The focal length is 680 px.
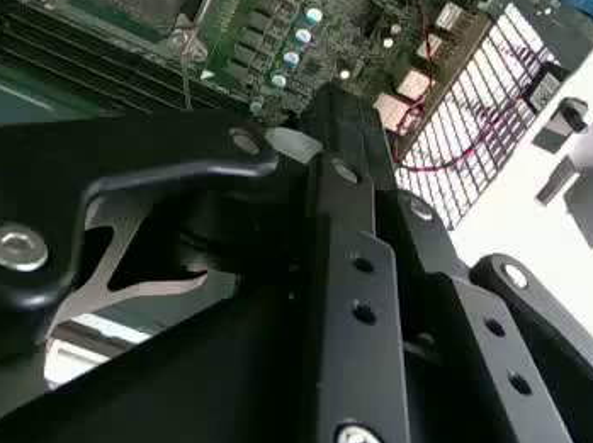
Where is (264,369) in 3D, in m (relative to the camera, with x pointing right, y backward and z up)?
(-0.004, -0.078, -0.017)

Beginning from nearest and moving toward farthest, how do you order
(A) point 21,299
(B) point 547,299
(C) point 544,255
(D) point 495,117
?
(A) point 21,299
(B) point 547,299
(D) point 495,117
(C) point 544,255

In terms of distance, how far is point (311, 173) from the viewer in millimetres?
116

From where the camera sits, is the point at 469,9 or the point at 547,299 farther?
the point at 469,9

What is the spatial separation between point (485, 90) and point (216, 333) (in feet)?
0.767

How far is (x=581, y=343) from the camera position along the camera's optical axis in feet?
0.341

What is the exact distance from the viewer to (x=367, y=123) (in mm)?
149

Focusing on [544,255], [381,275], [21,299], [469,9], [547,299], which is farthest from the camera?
[544,255]

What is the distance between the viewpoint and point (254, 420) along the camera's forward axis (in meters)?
0.072

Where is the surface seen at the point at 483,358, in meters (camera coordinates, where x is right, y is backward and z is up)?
(0.023, -0.086, -0.017)

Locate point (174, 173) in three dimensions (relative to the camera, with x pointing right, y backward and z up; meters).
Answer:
(-0.018, -0.097, 0.007)

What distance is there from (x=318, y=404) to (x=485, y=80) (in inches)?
9.83

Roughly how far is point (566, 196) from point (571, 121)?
233 mm

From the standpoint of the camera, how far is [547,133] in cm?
21.2

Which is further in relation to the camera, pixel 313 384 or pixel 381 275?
pixel 381 275

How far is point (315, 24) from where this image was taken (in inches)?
13.33

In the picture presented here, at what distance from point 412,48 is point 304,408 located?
300 mm

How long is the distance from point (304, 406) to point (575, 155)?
1.248ft

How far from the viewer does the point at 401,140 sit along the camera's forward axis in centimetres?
35.1

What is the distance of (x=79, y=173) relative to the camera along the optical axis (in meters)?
0.087

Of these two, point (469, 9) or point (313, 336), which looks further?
point (469, 9)

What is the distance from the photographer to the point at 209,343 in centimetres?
7.8

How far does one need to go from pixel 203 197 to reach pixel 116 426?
47mm
